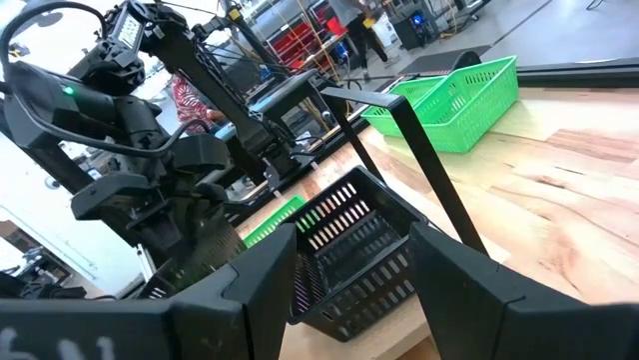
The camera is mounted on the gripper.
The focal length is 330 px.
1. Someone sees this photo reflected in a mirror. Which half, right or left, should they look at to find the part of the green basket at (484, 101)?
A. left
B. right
A
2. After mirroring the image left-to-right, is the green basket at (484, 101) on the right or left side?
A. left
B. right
A
